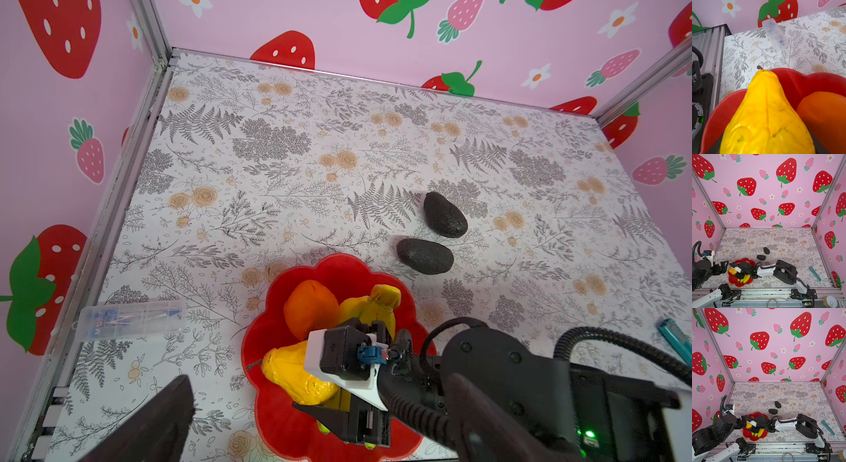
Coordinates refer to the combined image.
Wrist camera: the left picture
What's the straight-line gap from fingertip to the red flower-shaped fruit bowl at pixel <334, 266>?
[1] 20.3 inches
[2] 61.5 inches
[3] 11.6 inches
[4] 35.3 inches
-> 3
